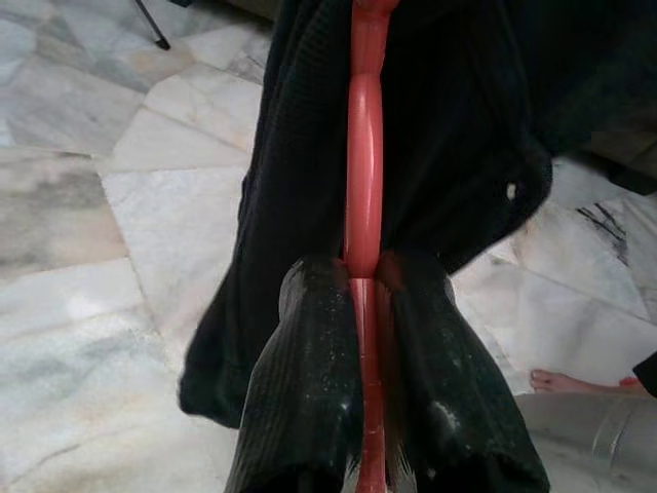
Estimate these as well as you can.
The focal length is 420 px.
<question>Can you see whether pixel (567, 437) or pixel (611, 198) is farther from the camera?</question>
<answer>Pixel (611, 198).</answer>
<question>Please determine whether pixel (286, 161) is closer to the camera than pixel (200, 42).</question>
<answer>Yes.</answer>
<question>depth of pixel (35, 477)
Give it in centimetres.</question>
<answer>60.7 centimetres.</answer>
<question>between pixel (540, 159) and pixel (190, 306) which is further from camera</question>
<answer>Pixel (190, 306).</answer>
